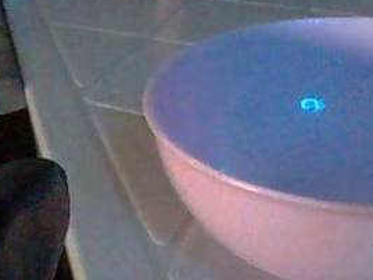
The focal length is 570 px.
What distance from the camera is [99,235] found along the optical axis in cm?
23.7

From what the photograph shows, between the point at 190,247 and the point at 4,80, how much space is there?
221 millimetres

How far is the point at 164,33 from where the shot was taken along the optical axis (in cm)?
43.9

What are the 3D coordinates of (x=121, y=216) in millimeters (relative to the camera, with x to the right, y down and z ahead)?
(-28, 34, 246)

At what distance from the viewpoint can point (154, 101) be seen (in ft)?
0.70

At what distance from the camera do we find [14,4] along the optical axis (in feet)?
1.74

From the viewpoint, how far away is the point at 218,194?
17.4 centimetres

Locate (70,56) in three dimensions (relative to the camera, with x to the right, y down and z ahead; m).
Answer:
(-0.084, -0.060, 0.412)

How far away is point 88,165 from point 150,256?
0.259ft

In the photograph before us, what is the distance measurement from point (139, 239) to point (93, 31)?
26.0 centimetres

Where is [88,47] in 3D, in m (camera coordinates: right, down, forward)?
(-0.073, -0.068, 0.421)

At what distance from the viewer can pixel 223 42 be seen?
0.837 ft

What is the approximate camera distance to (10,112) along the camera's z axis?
1.245ft

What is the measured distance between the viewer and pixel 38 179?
90mm

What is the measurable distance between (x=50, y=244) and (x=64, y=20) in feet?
1.36

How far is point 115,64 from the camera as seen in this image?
1.291ft

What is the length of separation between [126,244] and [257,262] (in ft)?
0.20
